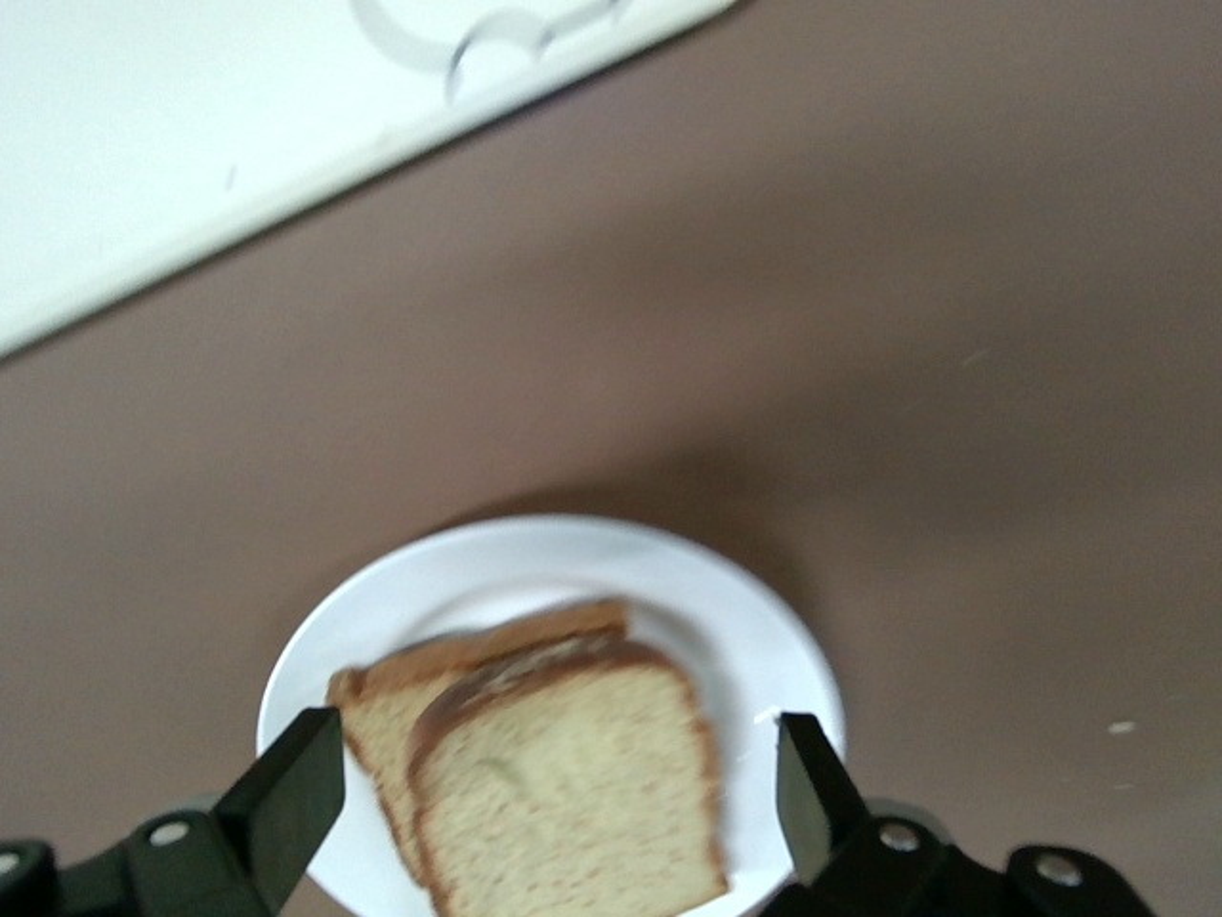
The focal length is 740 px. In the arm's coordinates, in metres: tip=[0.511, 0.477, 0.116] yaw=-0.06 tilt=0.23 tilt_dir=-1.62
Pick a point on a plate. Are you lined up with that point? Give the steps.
Plate: at (701, 610)
Going straight down, the gripper lands at: (579, 540)
Gap right in the picture ≈ 0.043 m
Gap up in the picture ≈ -0.032 m
Picture right, in the arm's axes = (cos(yaw), sin(yaw)) = (cos(-0.06), sin(-0.06)) = (0.998, -0.060)
Picture up, in the arm's axes = (-sin(yaw), cos(yaw)) = (0.060, 0.998)
Move = gap right × picture right + gap up × picture up = 0.043 × (0.998, -0.060) + (-0.032) × (0.060, 0.998) = (0.041, -0.035) m
Target = tip + move = (0.511, 0.477) + (0.041, -0.035) = (0.552, 0.442) m
Distance to move = √(0.041² + (-0.035)²) = 0.054 m
Lined up (within 0.02 m)? 0.054 ≥ 0.02, so no
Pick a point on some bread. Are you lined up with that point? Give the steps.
Bread: at (562, 772)
Going straight down, the gripper lands at: (579, 540)
Gap right in the picture ≈ -0.008 m
Gap up in the picture ≈ -0.080 m
Picture right, in the arm's axes = (cos(yaw), sin(yaw)) = (cos(-0.06), sin(-0.06)) = (0.998, -0.060)
Picture up, in the arm's axes = (-sin(yaw), cos(yaw)) = (0.060, 0.998)
Move = gap right × picture right + gap up × picture up = -0.008 × (0.998, -0.060) + (-0.080) × (0.060, 0.998) = (-0.013, -0.079) m
Target = tip + move = (0.511, 0.477) + (-0.013, -0.079) = (0.498, 0.398) m
Distance to move = √((-0.013)² + (-0.079)²) = 0.080 m
Lined up (within 0.02 m)? 0.080 ≥ 0.02, so no
